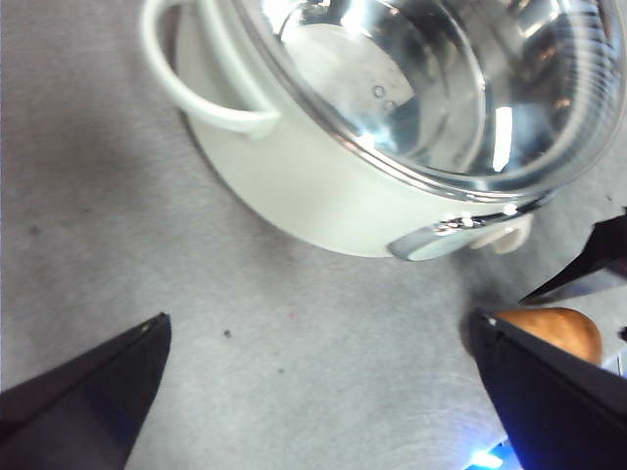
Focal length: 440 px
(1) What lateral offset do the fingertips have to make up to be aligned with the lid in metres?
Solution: 0.115 m right
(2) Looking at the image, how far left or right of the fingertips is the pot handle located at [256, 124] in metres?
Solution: 0.028 m left
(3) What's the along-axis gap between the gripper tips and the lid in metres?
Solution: 0.232 m
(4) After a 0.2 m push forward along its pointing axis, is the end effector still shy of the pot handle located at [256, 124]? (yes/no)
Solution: no
